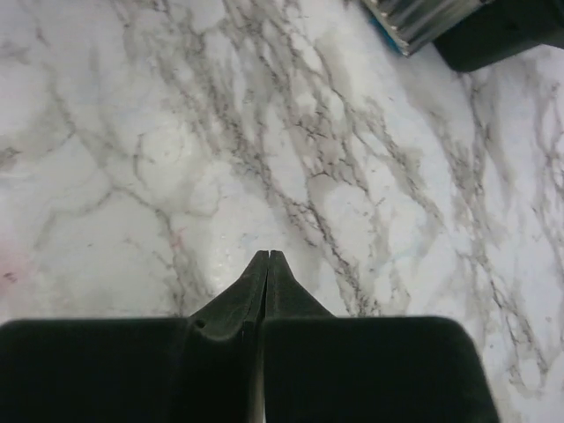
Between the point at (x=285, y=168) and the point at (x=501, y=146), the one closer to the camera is the point at (x=285, y=168).
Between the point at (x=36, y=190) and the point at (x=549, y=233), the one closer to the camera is the point at (x=36, y=190).
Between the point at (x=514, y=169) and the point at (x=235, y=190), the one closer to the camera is the point at (x=235, y=190).
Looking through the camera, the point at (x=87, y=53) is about 21.4 centimeters away.
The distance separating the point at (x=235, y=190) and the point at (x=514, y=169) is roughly 28.6 centimeters.
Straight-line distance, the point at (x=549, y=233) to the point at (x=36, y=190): 45.8 centimeters.
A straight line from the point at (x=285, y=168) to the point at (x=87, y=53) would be 14.7 centimeters long.
